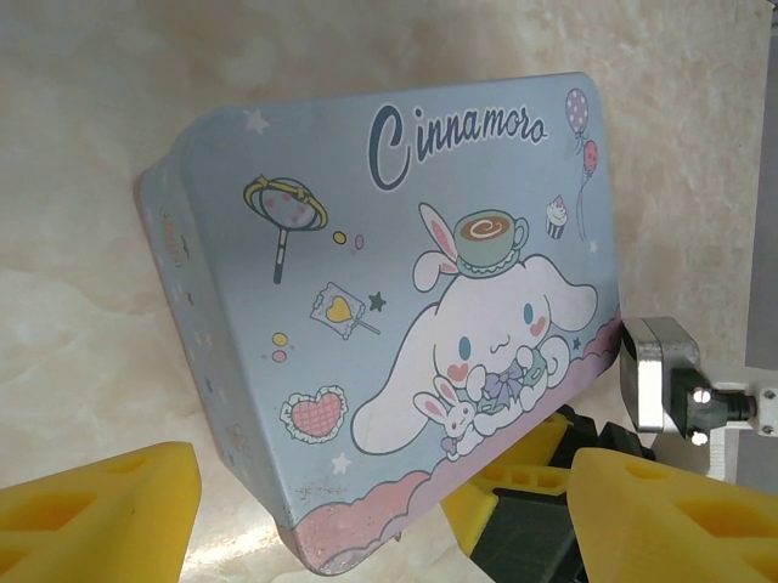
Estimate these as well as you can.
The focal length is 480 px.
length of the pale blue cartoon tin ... 18.2 cm
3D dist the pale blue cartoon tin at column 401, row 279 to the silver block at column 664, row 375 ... 12.3 cm
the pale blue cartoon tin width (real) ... 12.8 cm
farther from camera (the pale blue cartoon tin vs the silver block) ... the silver block
